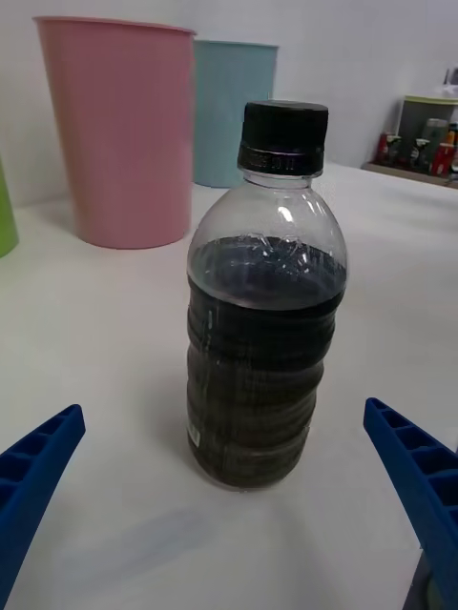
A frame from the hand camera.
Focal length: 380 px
The pink bin near (120, 128) — real length?
A: 11 centimetres B: 23 centimetres C: 5 centimetres
B
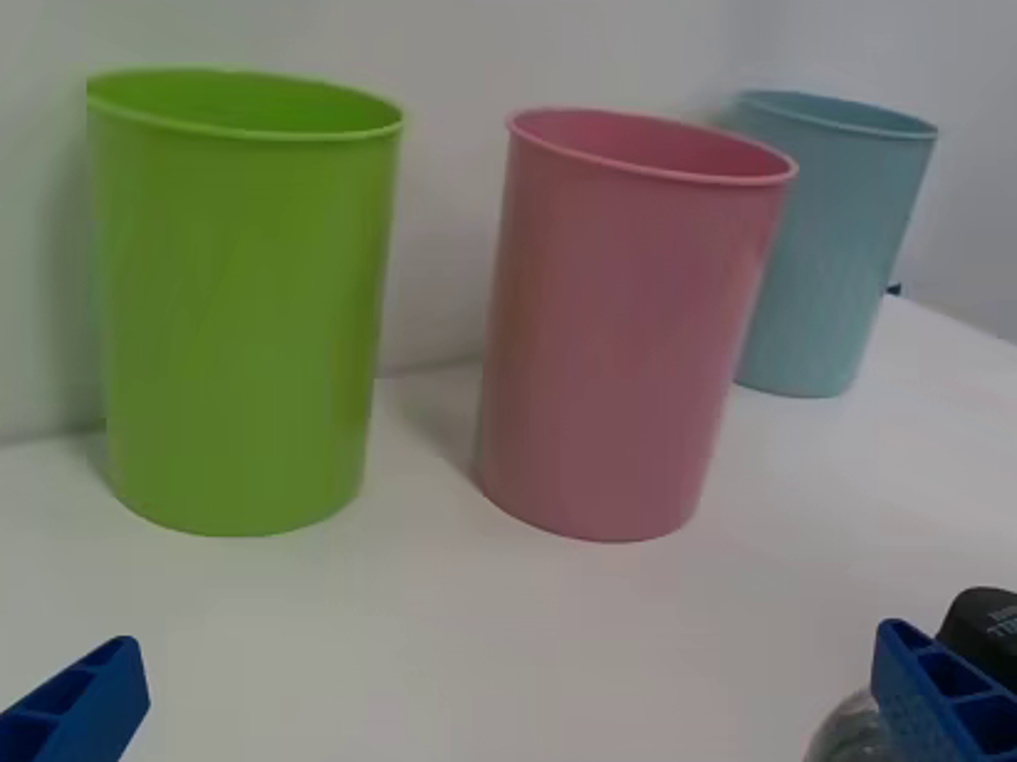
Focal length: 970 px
The lime green bin near (243, 295) — real length?
A: 43 centimetres B: 17 centimetres C: 27 centimetres
C
